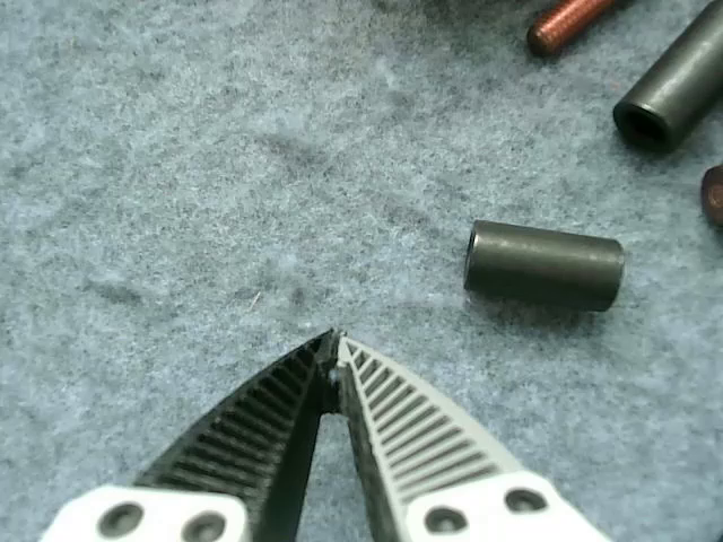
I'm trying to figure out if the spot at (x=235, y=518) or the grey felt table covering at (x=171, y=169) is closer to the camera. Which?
The spot at (x=235, y=518)
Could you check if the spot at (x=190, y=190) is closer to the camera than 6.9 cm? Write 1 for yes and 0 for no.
0
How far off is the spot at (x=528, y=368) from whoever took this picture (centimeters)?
13.2 cm
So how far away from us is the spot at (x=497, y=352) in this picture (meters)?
0.133 m
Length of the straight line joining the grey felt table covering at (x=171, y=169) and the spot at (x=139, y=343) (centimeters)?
5.2 cm
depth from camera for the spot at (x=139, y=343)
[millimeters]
148 mm
